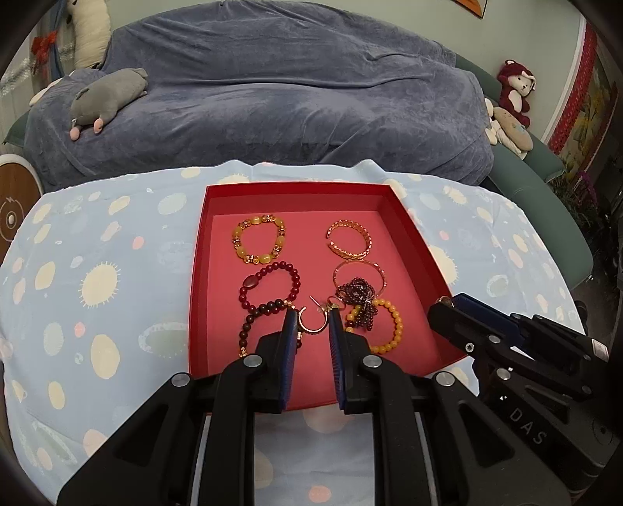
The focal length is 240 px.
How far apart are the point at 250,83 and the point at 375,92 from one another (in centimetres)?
59.0

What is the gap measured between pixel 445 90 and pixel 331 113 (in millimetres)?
761

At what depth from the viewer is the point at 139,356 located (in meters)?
0.169

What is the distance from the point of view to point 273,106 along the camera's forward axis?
69.8cm

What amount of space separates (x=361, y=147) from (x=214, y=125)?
51.6 centimetres

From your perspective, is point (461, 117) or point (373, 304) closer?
point (373, 304)

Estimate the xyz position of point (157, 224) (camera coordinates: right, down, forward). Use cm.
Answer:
(-20.2, -3.7, 26.7)

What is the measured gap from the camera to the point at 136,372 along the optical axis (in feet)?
0.519

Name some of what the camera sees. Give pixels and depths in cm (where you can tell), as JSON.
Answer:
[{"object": "gold hoop earring", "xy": [312, 324]}, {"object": "blue-grey cover", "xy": [273, 97], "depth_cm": 72.6}, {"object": "light blue cloth", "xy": [97, 280]}, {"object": "red tray", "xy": [197, 273], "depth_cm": 19.7}, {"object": "grey plush toy", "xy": [109, 97]}, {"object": "dark bead bracelet", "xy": [253, 317]}]

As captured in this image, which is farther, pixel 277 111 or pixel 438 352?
pixel 277 111

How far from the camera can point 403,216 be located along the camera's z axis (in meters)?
0.284

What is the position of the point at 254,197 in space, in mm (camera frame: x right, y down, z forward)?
(-71, -69, 285)

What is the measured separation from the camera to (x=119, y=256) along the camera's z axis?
0.227 meters

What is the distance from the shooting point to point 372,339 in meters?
0.223

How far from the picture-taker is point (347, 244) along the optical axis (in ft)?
0.966

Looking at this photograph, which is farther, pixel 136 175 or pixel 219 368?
pixel 136 175

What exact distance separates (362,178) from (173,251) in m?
0.316

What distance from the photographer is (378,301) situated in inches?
9.67
